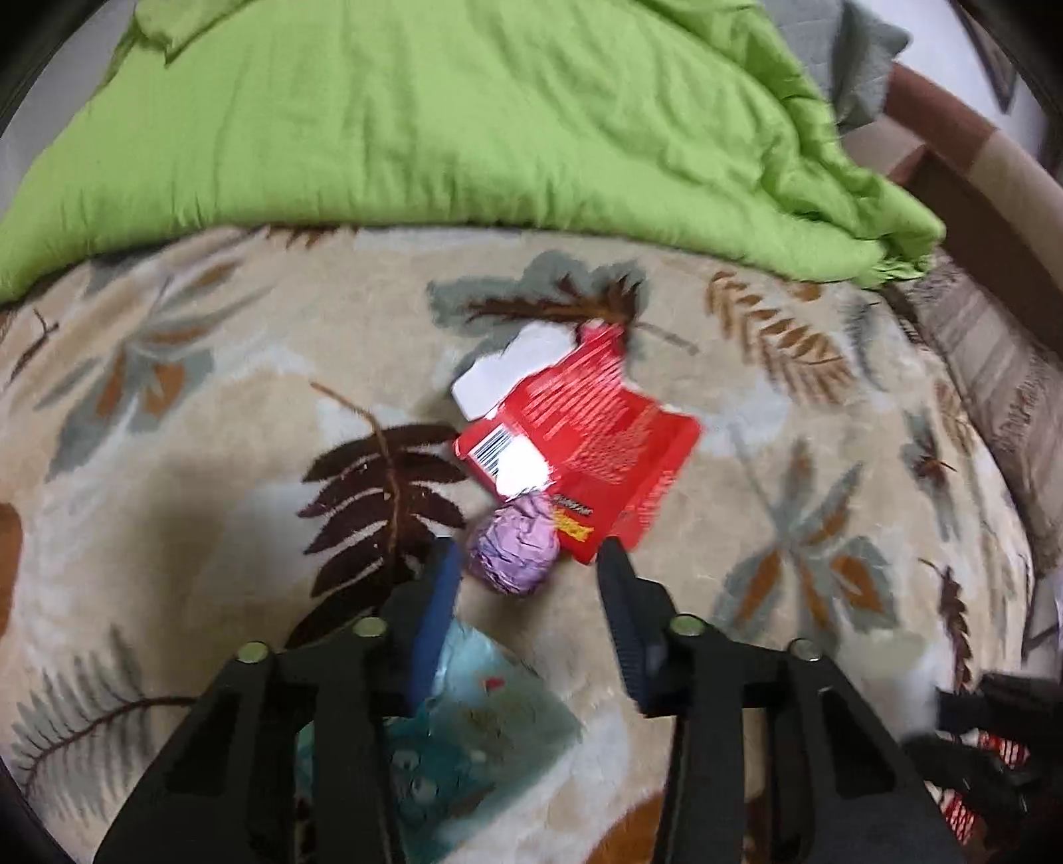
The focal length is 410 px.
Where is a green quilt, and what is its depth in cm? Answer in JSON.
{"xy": [464, 113], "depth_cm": 21.9}
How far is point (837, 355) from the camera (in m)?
0.252
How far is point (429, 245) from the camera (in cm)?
24.3
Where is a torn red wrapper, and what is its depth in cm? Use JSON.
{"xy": [592, 432], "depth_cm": 16.4}
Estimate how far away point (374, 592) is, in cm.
12.4
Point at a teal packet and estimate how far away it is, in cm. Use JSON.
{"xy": [477, 737], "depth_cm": 8.8}
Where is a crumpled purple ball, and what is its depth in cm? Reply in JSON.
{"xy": [513, 553], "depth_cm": 12.2}
